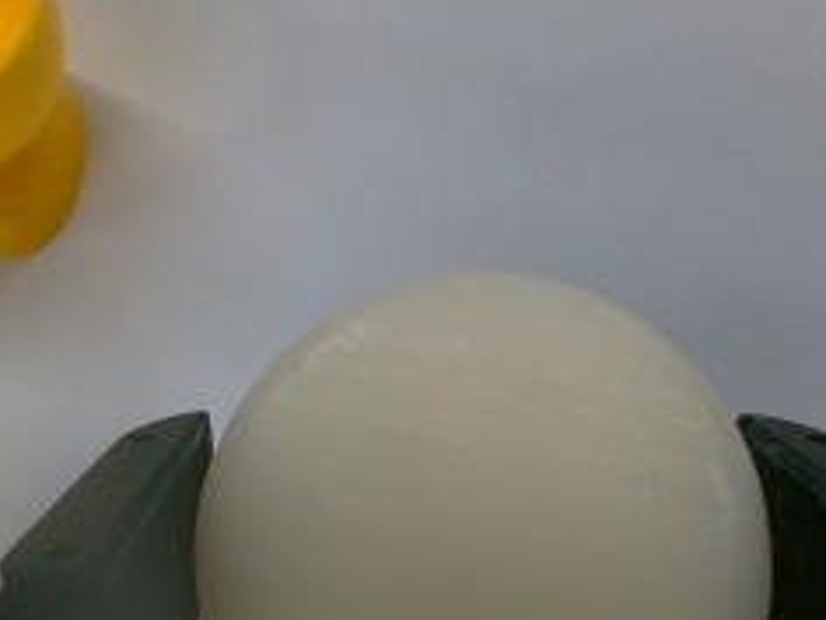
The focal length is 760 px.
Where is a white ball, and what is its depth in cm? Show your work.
Position in the image: (484, 565)
Edge pixels: (197, 553), (768, 553)
Size in the image = 768 - 197 = 571 px
Real size ≈ 6.2 cm
Distance = focal length * real size / size in the image = 760 * 6.2 / 571 = 8.3 cm
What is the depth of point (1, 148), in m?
0.15
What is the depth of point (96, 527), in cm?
7.1
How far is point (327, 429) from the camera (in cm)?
8.0
